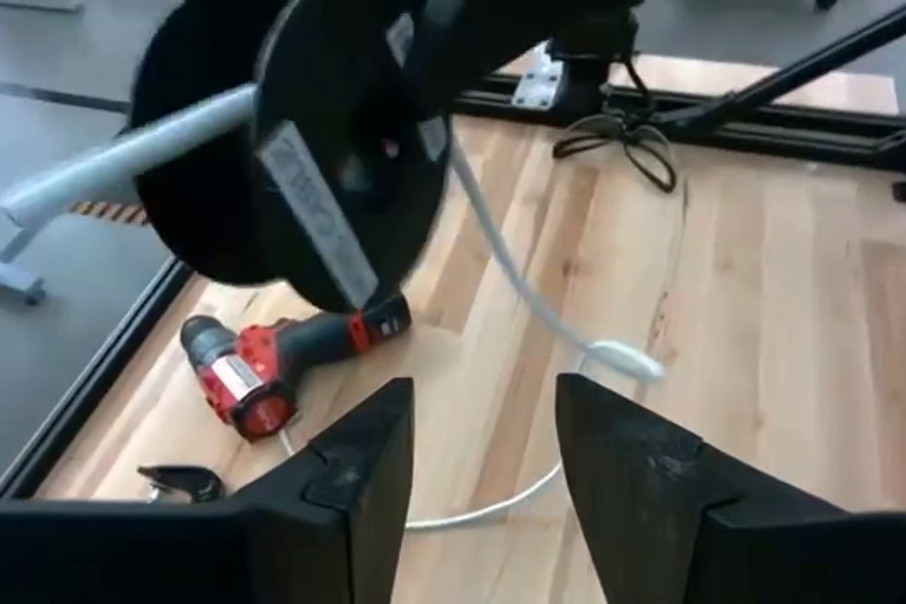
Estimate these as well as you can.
1. Relative to my fingertips, how far to the side is the black spool at (316, 150)?
3.1 cm left
2. Quick check: fingertips to the black spool at (316, 150), along the approach axis, how far?
Around 0.7 cm
3. In the camera on the hand, the black spool at (316, 150) is how much up or down from the gripper center line?
4.8 cm up
